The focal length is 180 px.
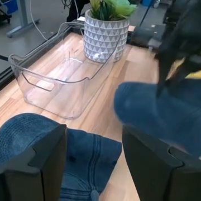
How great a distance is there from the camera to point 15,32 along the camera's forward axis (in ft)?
8.384

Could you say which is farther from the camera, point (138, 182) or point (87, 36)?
point (87, 36)

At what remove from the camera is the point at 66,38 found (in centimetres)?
67.5

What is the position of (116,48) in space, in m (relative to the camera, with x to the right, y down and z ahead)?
(0.044, -0.153, 0.541)

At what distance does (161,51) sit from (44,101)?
24.0 centimetres

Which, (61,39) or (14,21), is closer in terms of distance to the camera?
(61,39)

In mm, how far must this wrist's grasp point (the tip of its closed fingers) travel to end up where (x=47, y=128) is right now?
216

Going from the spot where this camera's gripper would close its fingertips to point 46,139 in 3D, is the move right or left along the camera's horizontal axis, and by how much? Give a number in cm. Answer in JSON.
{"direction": "left", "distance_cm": 2.2}

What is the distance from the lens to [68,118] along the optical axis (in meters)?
0.384

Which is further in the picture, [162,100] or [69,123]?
[69,123]

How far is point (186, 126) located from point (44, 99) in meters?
0.269

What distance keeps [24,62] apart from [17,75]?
0.521 feet

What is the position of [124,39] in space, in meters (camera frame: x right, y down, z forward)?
(0.067, -0.178, 0.543)

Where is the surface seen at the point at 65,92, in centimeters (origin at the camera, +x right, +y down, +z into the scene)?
(-6.5, -1.4, 32.8)

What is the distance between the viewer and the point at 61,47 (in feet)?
2.018

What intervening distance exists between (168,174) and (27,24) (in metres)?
3.260

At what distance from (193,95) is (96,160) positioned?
0.195 meters

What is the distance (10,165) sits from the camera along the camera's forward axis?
0.058 meters

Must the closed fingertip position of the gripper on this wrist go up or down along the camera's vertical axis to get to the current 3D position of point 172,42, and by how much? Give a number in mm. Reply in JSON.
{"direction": "up", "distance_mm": 112}

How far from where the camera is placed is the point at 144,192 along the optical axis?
81 millimetres

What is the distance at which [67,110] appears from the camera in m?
0.378

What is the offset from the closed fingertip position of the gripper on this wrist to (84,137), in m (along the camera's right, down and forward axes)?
(-0.023, 0.037, 0.174)

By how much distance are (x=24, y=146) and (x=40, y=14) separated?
11.504 ft

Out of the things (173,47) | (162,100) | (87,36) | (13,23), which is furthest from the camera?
(13,23)

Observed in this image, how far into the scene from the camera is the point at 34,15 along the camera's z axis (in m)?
3.152

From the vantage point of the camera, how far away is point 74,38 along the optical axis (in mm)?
676

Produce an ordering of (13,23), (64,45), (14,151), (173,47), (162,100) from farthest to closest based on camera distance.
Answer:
(13,23) → (64,45) → (162,100) → (173,47) → (14,151)
